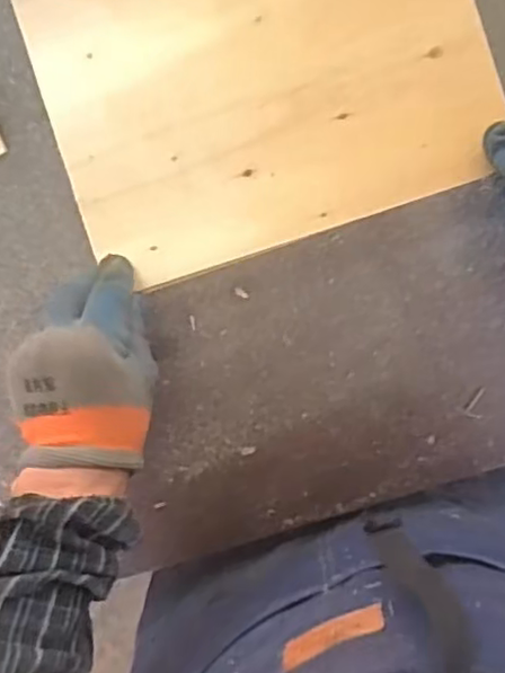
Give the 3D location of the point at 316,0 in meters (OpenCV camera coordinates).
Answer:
(0.043, -0.229, 0.466)

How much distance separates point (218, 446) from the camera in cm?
54.1

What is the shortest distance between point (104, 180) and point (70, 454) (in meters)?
0.191

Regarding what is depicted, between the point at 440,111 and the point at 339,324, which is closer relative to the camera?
the point at 440,111

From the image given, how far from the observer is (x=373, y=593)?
416 millimetres

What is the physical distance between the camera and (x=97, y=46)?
0.485m

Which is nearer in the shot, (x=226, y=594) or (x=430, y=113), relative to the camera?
(x=430, y=113)

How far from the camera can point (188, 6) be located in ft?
1.575

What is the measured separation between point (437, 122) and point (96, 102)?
23.8cm

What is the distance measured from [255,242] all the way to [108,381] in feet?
0.476

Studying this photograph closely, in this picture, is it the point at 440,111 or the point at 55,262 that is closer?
the point at 440,111

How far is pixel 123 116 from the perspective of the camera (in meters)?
0.488

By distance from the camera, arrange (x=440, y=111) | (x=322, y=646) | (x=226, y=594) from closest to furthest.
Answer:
(x=322, y=646), (x=440, y=111), (x=226, y=594)

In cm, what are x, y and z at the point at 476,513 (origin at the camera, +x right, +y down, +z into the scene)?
(17.4, 13.7, 54.7)

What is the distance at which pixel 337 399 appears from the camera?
0.533m

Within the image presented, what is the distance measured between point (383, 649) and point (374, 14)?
1.291 feet

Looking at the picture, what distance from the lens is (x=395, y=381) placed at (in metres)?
0.525

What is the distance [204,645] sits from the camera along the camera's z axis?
1.559ft

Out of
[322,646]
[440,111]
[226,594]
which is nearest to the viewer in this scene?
[322,646]

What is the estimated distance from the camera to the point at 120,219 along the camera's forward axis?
49.1 centimetres

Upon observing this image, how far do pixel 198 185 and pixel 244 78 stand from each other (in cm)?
8.0

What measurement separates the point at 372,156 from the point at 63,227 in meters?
0.233

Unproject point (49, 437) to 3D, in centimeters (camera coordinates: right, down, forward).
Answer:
(-12.6, 6.3, 44.0)
